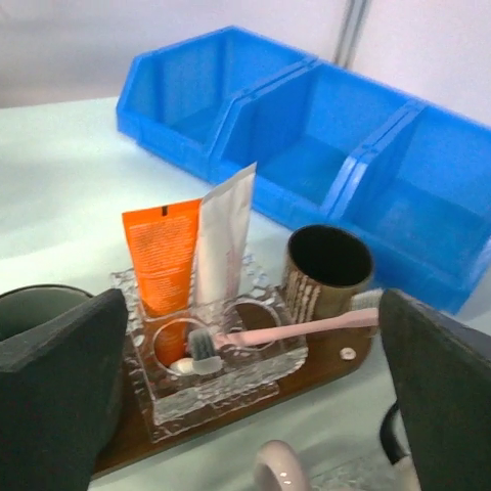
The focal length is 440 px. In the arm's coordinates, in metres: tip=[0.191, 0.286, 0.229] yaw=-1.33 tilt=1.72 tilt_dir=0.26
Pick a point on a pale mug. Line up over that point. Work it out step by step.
Pale mug: pixel (277, 457)
Going straight down, the gripper lands: below the picture
Error right in the picture ≈ 0.030 m
Error up in the picture ≈ 0.006 m
Picture right, in the arm's axes = (cos(yaw), sin(yaw)) = (cos(-1.33), sin(-1.33)) = (0.238, -0.971)
Picture up, in the arm's axes = (-sin(yaw), cos(yaw)) = (0.971, 0.238)
Move = error right × picture right + error up × picture up = 0.030 × (0.238, -0.971) + 0.006 × (0.971, 0.238) = (0.013, -0.028) m
Goal = tip + move = (0.191, 0.286) + (0.013, -0.028) = (0.204, 0.258) m
Length of the move = √(0.013² + (-0.028)²) = 0.031 m
Lined up before moving (within 0.02 m)? 0.031 ≥ 0.02, so no
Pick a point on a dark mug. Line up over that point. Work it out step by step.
Dark mug: pixel (15, 307)
Going straight down, the gripper lands: below the picture
Error right in the picture ≈ -0.134 m
Error up in the picture ≈ 0.074 m
Picture right, in the arm's axes = (cos(yaw), sin(yaw)) = (cos(-1.33), sin(-1.33)) = (0.238, -0.971)
Picture up, in the arm's axes = (-sin(yaw), cos(yaw)) = (0.971, 0.238)
Move = error right × picture right + error up × picture up = -0.134 × (0.238, -0.971) + 0.074 × (0.971, 0.238) = (0.040, 0.148) m
Goal = tip + move = (0.191, 0.286) + (0.040, 0.148) = (0.231, 0.434) m
Length of the move = √(0.040² + 0.148²) = 0.153 m
Lined up before moving (within 0.02 m)? 0.153 ≥ 0.02, so no
